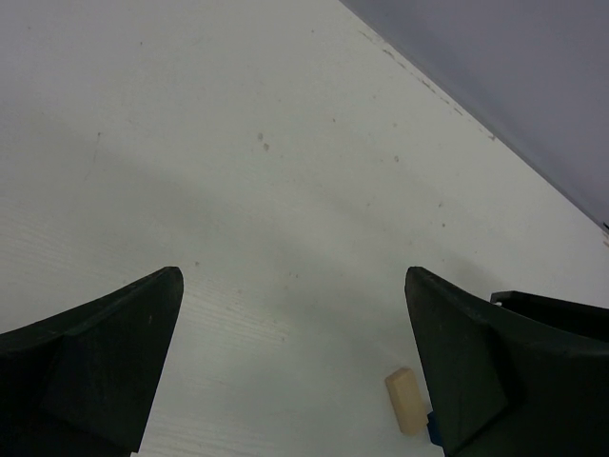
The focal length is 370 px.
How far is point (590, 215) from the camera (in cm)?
77.7
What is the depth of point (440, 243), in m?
0.476
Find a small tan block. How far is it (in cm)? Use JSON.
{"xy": [402, 386], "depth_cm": 38.3}
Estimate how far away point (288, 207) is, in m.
0.362
